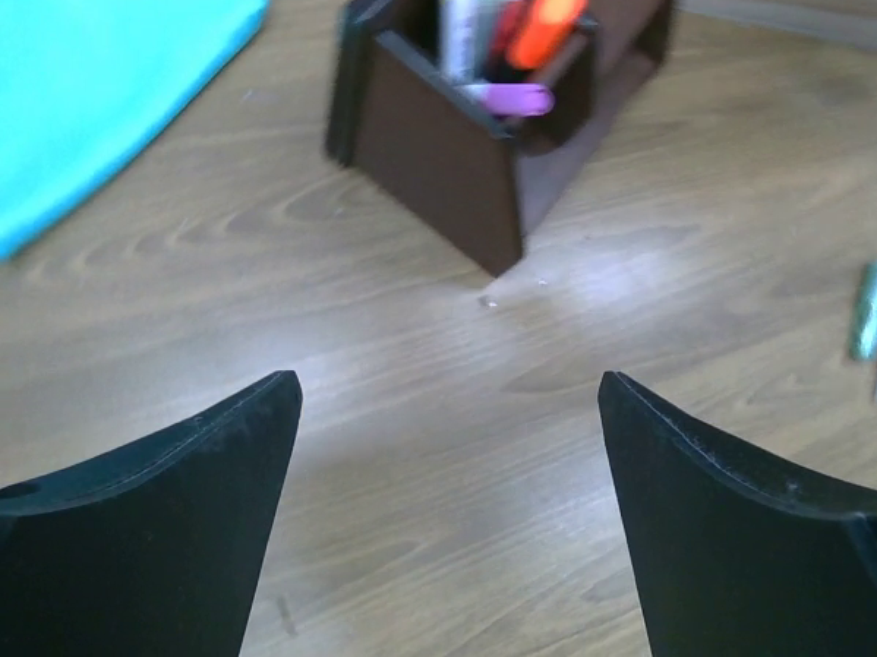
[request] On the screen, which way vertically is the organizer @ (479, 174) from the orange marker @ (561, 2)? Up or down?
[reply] down
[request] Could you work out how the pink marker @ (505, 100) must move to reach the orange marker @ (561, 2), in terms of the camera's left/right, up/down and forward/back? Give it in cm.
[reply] right: 2.4, up: 4.4, forward: 0.5
